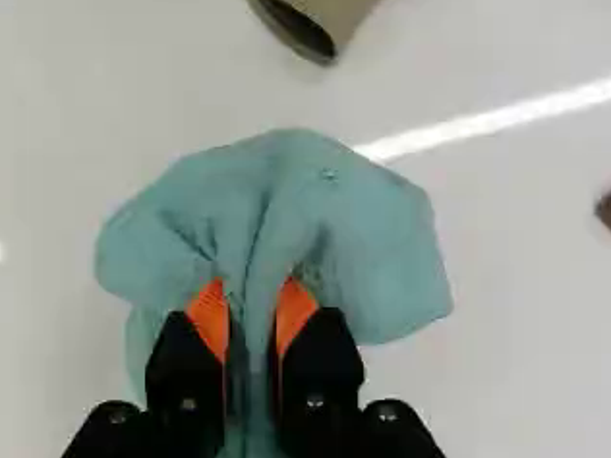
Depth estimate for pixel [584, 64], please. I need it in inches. The depth is 16.6 in.
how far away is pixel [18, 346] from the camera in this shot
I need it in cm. About 30.0 cm from the camera.
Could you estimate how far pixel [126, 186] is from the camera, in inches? Somewhere near 13.5 in.
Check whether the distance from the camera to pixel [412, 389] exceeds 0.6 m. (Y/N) N.
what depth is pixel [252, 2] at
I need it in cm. 40.6 cm, roughly.
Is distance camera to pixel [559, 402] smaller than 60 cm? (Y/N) Y.
